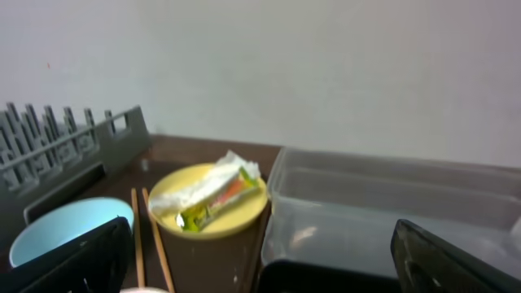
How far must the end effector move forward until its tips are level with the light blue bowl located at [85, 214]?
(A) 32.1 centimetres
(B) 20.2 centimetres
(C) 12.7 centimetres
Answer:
B
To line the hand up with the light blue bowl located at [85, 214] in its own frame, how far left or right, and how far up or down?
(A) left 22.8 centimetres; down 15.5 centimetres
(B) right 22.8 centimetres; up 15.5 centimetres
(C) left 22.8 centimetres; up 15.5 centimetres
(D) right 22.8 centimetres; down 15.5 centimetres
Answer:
A
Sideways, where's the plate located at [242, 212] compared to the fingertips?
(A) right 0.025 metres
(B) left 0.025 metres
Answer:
B
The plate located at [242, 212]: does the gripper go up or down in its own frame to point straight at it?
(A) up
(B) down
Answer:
B
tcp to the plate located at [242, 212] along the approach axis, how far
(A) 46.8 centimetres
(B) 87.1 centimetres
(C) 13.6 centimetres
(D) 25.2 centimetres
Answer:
D
